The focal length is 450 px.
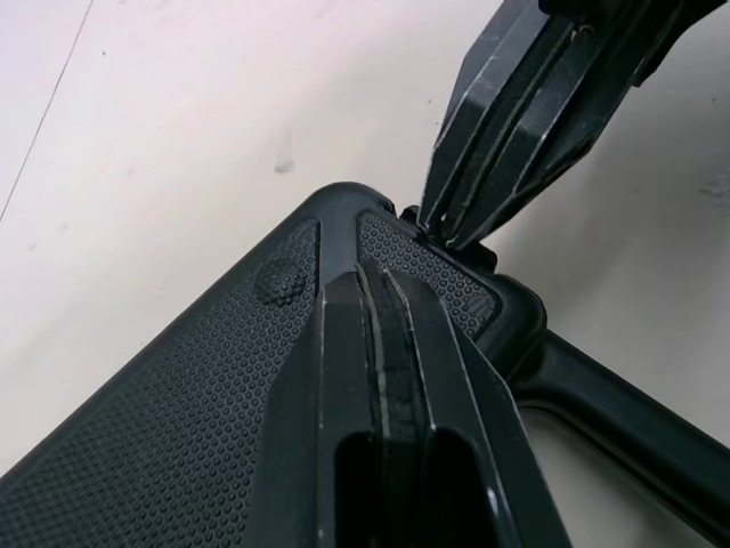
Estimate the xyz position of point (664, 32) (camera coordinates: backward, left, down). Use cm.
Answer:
(-10.2, -6.9, -5.5)

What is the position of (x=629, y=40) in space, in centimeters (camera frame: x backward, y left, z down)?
(-10.0, -5.9, -5.2)

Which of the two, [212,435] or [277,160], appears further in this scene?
[277,160]

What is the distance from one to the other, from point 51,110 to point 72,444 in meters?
0.246

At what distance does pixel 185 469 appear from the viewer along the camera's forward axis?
0.307 ft

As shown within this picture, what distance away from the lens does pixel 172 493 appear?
0.092 metres

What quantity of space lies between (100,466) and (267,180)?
0.129 m

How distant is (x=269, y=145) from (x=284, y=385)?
0.542 feet

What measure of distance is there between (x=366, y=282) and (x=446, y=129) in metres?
0.050

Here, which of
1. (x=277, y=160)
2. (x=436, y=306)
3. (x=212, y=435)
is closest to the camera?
(x=436, y=306)

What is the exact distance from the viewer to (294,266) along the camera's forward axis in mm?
109

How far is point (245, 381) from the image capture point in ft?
0.343

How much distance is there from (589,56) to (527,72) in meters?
0.013

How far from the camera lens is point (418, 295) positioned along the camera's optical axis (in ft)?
0.247

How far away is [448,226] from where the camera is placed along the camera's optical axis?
11.4cm

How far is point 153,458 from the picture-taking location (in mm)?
96

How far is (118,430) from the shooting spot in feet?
0.333

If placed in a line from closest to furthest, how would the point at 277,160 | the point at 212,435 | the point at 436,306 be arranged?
the point at 436,306
the point at 212,435
the point at 277,160

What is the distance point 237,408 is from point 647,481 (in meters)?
0.096

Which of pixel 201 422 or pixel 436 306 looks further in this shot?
pixel 201 422

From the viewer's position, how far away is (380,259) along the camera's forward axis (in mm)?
113

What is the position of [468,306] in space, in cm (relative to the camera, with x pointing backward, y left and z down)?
(-10.6, -2.4, 0.8)

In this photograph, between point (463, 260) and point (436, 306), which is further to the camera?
point (463, 260)
